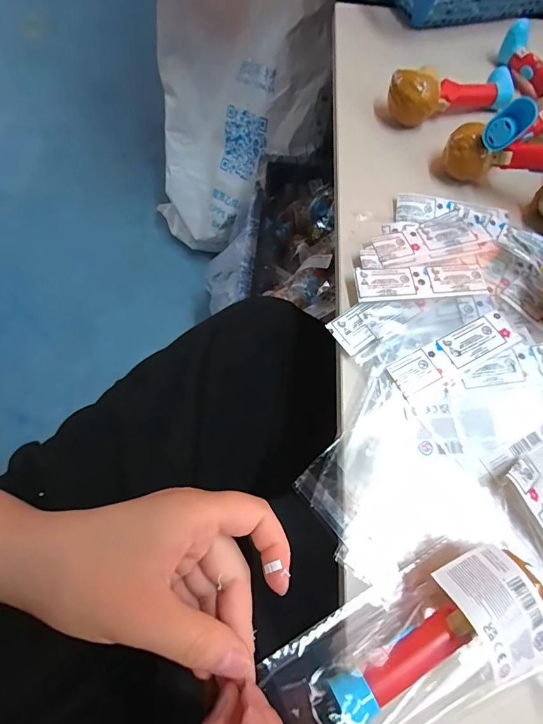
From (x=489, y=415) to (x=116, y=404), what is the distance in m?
0.335

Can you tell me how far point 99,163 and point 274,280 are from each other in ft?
3.449

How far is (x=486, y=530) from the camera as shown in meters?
0.246

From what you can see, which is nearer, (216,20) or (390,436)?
(390,436)

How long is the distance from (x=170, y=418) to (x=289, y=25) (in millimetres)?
774

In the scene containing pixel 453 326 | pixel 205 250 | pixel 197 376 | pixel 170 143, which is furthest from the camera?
pixel 205 250

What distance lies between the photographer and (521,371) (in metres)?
0.283

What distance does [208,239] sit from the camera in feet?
3.534

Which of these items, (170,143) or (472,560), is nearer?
(472,560)

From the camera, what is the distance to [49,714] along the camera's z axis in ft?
0.896

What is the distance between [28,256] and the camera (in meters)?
1.423

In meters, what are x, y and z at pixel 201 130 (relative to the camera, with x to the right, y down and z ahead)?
(-0.173, -0.570, 0.992)

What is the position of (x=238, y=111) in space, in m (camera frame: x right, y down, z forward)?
(-0.074, -0.558, 0.898)

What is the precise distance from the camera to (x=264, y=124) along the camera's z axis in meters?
0.868

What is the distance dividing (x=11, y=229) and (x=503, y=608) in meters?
1.658

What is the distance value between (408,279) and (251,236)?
49.0cm

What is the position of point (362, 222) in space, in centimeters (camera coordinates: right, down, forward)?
(7.8, -12.0, 34.6)

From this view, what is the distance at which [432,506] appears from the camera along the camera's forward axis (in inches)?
10.01

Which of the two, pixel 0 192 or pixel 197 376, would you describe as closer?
pixel 197 376

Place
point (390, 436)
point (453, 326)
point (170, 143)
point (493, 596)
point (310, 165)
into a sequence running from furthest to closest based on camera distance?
point (170, 143) → point (310, 165) → point (453, 326) → point (390, 436) → point (493, 596)

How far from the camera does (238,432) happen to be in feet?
1.300

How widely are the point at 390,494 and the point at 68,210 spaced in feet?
4.945

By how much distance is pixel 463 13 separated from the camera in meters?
0.451
